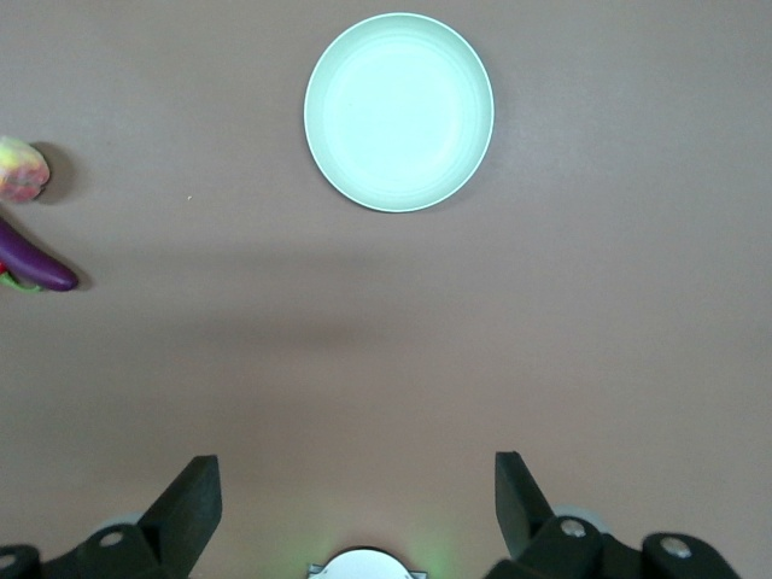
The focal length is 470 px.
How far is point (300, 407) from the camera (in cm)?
66.6
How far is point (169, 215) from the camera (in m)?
0.615
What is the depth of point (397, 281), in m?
0.621
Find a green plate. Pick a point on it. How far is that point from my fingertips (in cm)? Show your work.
Where the fingertips would meet: pixel (358, 461), depth ≈ 16.4 cm
Green plate: pixel (398, 111), depth ≈ 57.2 cm
Ahead = object depth - fingertip depth = 57.2 - 16.4 = 40.8 cm
Right of the fingertips ≈ 2.3 cm
Down from the fingertips ≈ -28.1 cm
Straight-line distance = sqrt(ahead^2 + right^2 + down^2) = sqrt(40.8^2 + 2.3^2 + (-28.1)^2) = 49.6 cm
